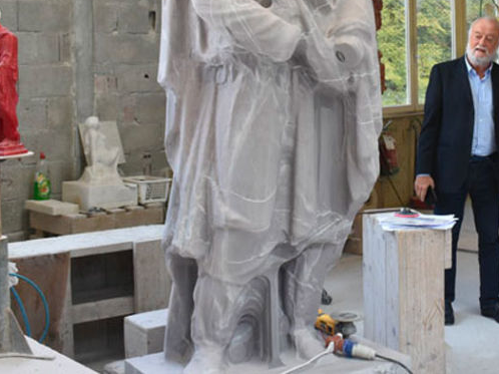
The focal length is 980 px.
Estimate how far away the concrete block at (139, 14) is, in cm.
636.7
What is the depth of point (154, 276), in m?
4.59
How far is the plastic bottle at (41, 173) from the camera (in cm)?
587.5
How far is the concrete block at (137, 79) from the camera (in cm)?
639.8
